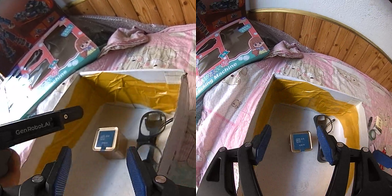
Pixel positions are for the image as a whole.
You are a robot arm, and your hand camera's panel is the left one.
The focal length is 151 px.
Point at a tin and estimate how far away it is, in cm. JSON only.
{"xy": [107, 142], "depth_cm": 26.9}
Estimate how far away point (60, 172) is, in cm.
8.7
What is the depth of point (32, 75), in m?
0.586
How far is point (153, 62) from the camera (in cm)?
39.9
